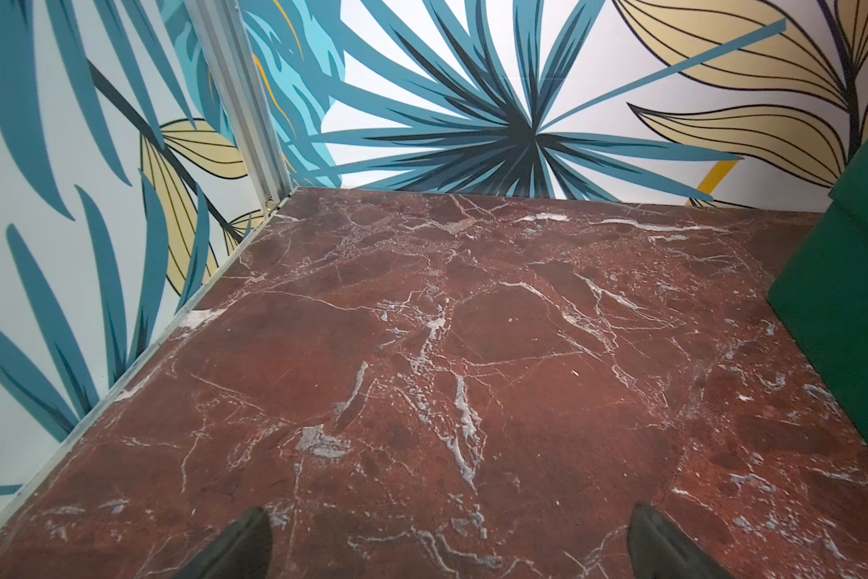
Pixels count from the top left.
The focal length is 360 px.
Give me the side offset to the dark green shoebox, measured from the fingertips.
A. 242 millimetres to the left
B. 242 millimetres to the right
B. 242 millimetres to the right
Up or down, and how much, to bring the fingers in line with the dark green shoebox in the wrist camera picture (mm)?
3 millimetres up
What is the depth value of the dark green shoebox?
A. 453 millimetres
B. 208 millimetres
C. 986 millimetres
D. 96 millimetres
B. 208 millimetres
